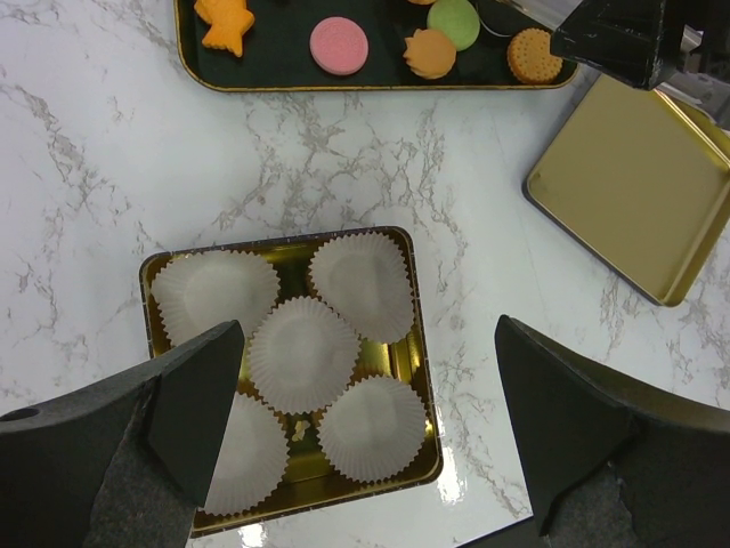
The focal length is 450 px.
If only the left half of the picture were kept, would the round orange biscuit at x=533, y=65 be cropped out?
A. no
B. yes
B.

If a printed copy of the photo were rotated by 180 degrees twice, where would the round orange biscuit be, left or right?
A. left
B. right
B.

